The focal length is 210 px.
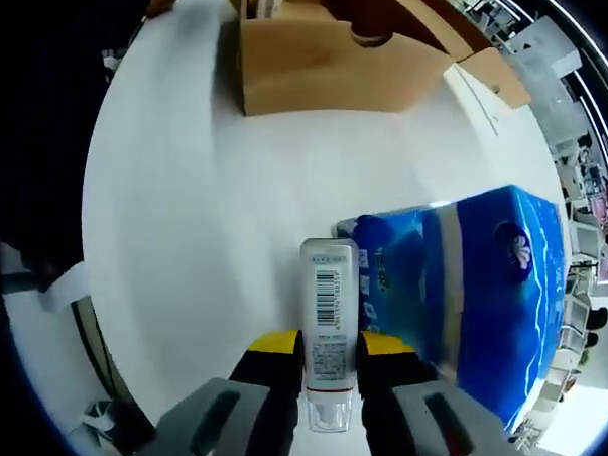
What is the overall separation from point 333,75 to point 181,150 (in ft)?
0.426

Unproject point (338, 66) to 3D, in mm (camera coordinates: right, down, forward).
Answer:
(21, -111, 113)

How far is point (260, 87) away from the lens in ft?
0.407

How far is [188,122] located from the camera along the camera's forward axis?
0.149m

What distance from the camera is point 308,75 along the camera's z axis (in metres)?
0.120

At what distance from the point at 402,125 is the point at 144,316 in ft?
0.949

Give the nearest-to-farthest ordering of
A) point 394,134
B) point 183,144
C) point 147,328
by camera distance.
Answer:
point 147,328 → point 183,144 → point 394,134

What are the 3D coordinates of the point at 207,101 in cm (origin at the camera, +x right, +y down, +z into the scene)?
(-9.0, -11.6, 15.5)

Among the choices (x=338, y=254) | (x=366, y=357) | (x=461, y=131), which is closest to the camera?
(x=366, y=357)

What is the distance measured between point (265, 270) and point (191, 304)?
0.202 ft

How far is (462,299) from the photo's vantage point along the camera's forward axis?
0.195 ft

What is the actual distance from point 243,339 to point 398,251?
118 millimetres

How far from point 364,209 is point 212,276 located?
12.3 centimetres

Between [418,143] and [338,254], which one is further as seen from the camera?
[418,143]

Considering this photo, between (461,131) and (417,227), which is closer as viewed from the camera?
(417,227)

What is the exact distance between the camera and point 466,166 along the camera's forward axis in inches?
7.49

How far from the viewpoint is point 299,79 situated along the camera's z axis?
0.123m

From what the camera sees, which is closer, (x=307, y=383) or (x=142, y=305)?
(x=307, y=383)

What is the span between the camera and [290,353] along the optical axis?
80 millimetres

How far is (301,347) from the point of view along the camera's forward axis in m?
0.096

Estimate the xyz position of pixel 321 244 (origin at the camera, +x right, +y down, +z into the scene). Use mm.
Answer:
(8, 8, 100)

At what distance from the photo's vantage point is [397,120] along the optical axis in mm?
181

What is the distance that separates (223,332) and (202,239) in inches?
2.65
